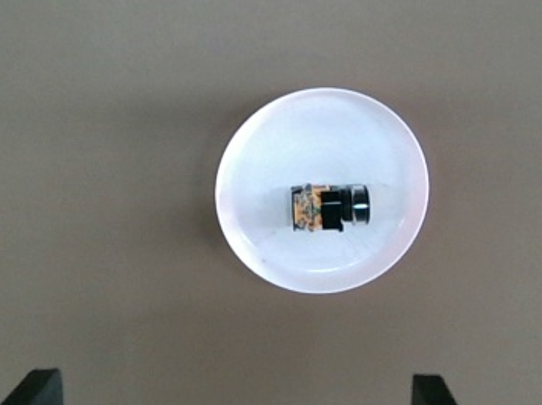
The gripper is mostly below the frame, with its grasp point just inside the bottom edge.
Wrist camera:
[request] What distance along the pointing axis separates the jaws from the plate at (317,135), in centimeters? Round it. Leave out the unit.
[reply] 36
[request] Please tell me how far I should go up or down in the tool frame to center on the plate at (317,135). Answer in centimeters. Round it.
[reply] 5 up
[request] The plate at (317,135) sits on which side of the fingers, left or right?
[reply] right
